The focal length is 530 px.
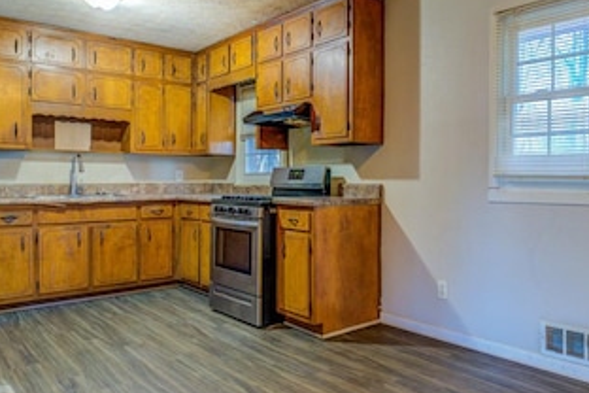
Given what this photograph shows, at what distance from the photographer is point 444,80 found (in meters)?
3.47

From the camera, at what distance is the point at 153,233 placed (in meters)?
5.46

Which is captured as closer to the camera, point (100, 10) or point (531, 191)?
point (531, 191)

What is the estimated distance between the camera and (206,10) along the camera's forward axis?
14.7ft

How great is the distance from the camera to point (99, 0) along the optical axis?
4.03 m

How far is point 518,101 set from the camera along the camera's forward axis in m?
2.99

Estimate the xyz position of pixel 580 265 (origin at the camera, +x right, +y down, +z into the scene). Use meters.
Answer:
(1.59, 0.38, 2.69)

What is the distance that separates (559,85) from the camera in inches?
109

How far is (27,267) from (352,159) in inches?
112

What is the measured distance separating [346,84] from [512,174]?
144cm

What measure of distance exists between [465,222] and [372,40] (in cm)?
155

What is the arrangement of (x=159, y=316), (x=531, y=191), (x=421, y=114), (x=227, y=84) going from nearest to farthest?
(x=531, y=191)
(x=421, y=114)
(x=159, y=316)
(x=227, y=84)

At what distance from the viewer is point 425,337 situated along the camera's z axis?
3.60 m

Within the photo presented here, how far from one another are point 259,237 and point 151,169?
2.53m

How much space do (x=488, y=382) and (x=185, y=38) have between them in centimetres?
426

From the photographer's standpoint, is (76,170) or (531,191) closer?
(531,191)

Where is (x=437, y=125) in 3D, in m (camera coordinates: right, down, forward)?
(1.00, -0.49, 3.53)

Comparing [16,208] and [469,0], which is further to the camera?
[16,208]

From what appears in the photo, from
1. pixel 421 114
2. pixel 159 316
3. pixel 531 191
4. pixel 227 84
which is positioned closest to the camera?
pixel 531 191

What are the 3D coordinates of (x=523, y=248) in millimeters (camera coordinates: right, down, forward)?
(1384, 313, 2981)

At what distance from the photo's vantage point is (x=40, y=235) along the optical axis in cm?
490

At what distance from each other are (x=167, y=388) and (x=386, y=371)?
118 centimetres

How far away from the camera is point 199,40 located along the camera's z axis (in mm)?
5489
